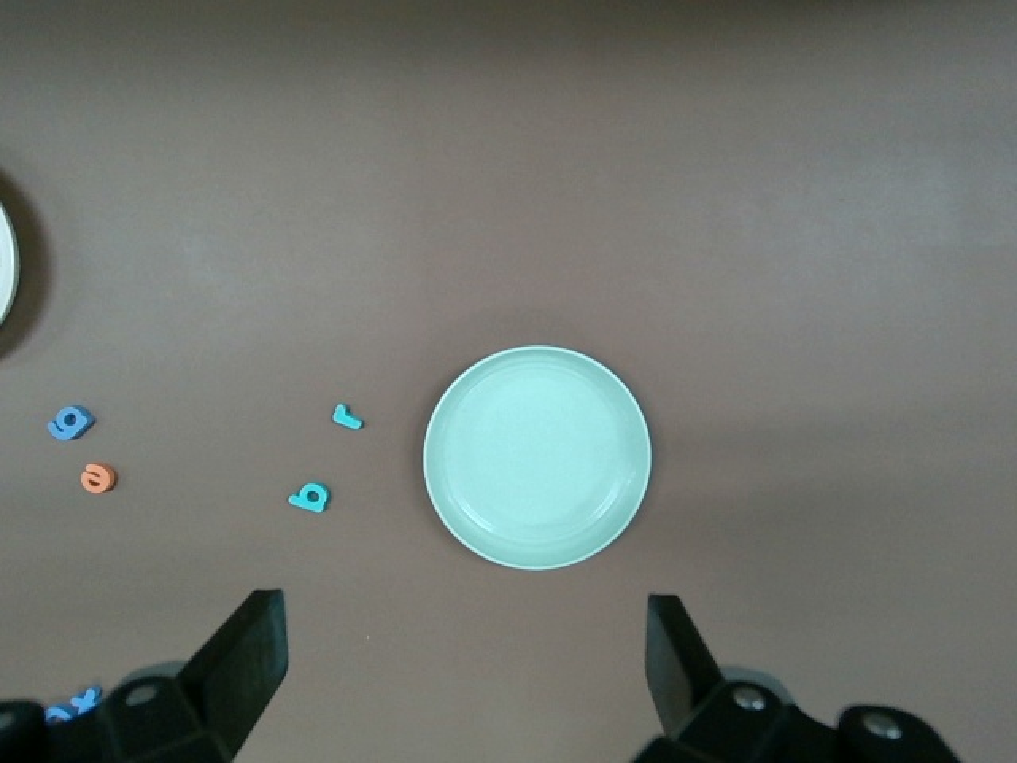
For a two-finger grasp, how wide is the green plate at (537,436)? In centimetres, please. 19.7 cm
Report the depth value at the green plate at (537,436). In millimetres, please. 555 mm
